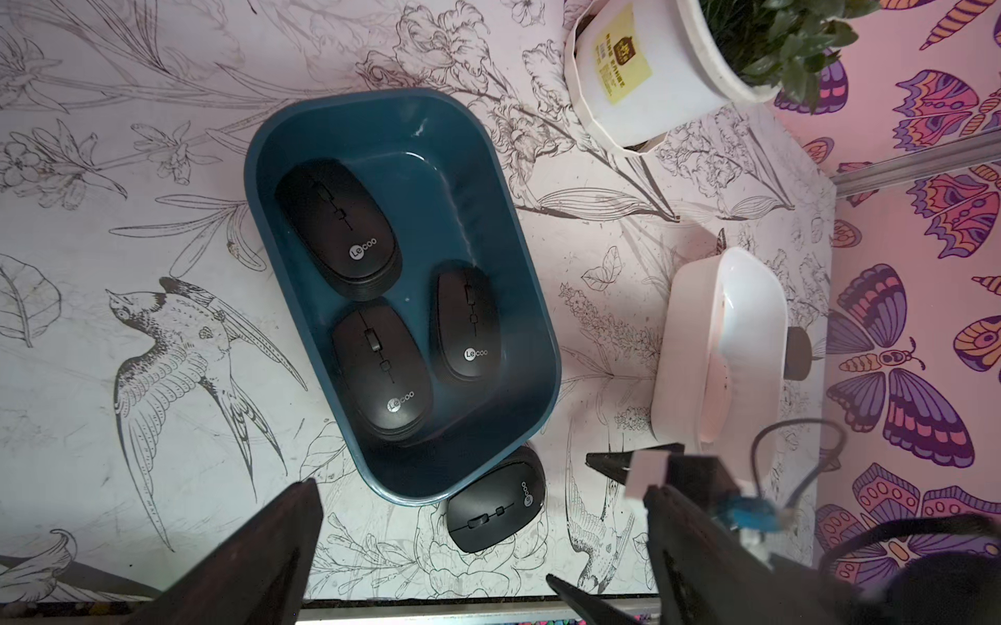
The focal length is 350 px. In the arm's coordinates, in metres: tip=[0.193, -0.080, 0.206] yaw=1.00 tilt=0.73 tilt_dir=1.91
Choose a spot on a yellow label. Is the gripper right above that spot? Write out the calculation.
Yellow label: at (623, 70)
Where the gripper would land: (367, 405)
Error right in the image ≈ 0.216 m
Error up in the image ≈ 0.276 m
Image right, in the arm's axes = (cos(yaw), sin(yaw)) = (cos(1.00), sin(1.00)) = (0.540, 0.841)
Image up, in the arm's axes = (-sin(yaw), cos(yaw)) = (-0.841, 0.540)
Move = error right × image right + error up × image up = 0.216 × (0.540, 0.841) + 0.276 × (-0.841, 0.540) = (-0.115, 0.331) m
Target = tip + move = (0.193, -0.080) + (-0.115, 0.331) = (0.078, 0.251) m
Distance to move = √((-0.115)² + 0.331²) = 0.350 m
Lined up (within 0.02 m)? 0.350 ≥ 0.02, so no
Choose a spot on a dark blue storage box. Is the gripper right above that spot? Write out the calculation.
Dark blue storage box: at (415, 146)
Where the gripper would land: (367, 405)
Error right in the image ≈ 0.037 m
Error up in the image ≈ 0.191 m
Image right, in the arm's axes = (cos(yaw), sin(yaw)) = (cos(1.00), sin(1.00)) = (0.540, 0.841)
Image up, in the arm's axes = (-sin(yaw), cos(yaw)) = (-0.841, 0.540)
Move = error right × image right + error up × image up = 0.037 × (0.540, 0.841) + 0.191 × (-0.841, 0.540) = (-0.141, 0.134) m
Target = tip + move = (0.193, -0.080) + (-0.141, 0.134) = (0.052, 0.054) m
Distance to move = √((-0.141)² + 0.134²) = 0.195 m
Lined up (within 0.02 m)? 0.195 ≥ 0.02, so no
